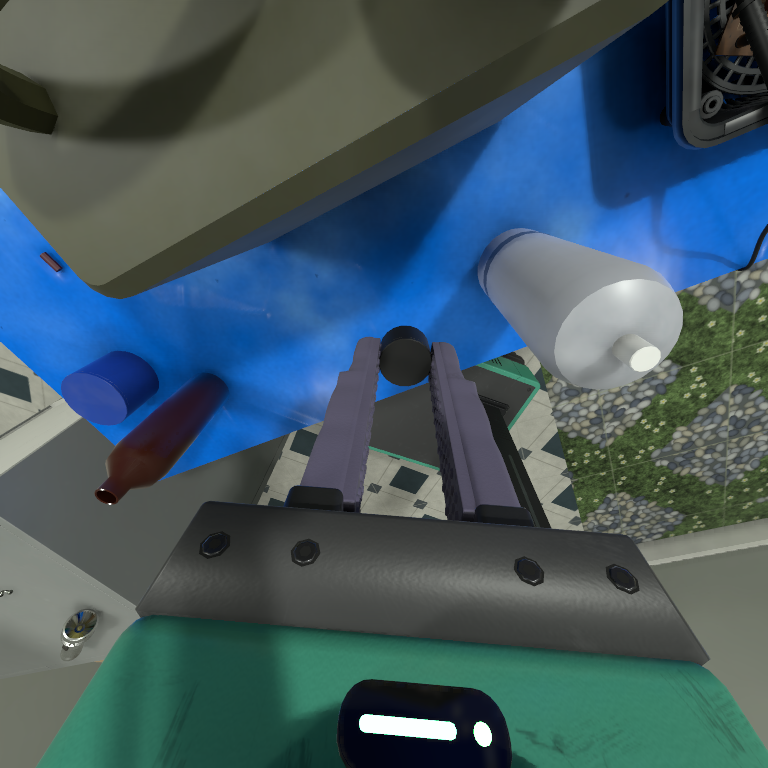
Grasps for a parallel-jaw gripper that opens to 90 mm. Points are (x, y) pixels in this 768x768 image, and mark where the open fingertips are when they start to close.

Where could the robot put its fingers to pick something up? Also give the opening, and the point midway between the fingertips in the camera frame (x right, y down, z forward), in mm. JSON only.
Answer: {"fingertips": [[81, 354], [148, 413]], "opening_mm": 86, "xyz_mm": [-296, 1, 367]}

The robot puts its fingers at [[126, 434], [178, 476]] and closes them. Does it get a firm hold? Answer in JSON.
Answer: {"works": false, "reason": "slips"}

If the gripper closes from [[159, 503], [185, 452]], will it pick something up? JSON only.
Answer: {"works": false, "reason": "misses"}

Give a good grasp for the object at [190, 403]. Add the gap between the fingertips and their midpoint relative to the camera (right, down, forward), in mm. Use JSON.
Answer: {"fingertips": [[110, 443], [162, 484]], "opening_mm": 52, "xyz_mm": [-205, 68, 275]}

